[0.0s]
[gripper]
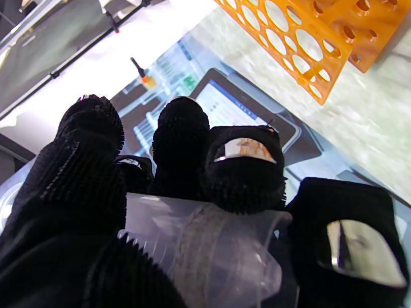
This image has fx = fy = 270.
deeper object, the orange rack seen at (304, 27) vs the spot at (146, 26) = the spot at (146, 26)
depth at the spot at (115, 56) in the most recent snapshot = 1.3 m
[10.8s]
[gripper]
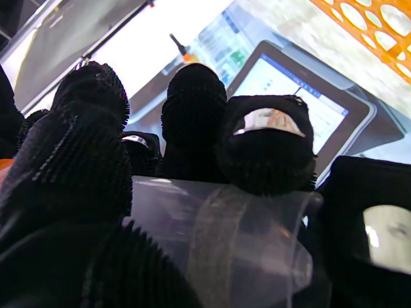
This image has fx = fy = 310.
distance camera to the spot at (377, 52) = 0.3 m
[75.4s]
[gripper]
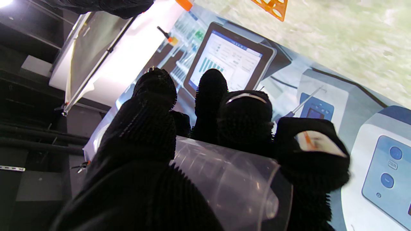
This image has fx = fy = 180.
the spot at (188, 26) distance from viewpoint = 1.0 m
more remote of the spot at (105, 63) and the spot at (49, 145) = the spot at (49, 145)
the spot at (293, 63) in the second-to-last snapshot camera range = 0.9 m
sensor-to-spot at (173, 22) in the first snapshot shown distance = 1.2 m
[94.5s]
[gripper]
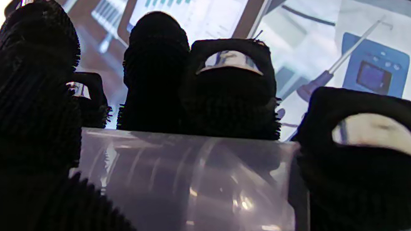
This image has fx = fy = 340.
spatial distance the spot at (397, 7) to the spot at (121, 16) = 0.6 m
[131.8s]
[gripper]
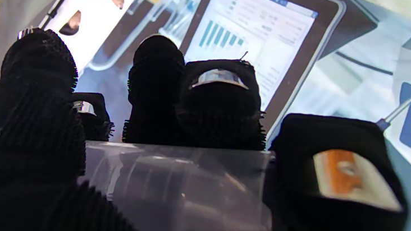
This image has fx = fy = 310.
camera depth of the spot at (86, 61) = 1.1 m
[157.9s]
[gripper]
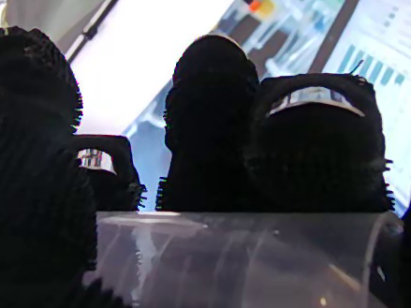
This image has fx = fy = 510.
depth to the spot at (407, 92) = 0.8 m
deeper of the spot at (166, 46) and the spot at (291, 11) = the spot at (166, 46)
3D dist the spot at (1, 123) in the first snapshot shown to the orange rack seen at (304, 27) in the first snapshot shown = 1.7 m
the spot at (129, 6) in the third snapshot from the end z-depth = 0.9 m
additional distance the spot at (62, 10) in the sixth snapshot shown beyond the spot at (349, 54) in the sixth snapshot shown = 1.0 m
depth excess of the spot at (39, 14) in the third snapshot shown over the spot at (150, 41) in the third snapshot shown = 2.1 m
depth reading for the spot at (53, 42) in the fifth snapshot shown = 0.1 m
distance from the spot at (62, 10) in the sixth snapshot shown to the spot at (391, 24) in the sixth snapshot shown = 1.3 m
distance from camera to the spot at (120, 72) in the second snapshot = 1.3 m
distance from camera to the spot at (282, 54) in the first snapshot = 0.3 m
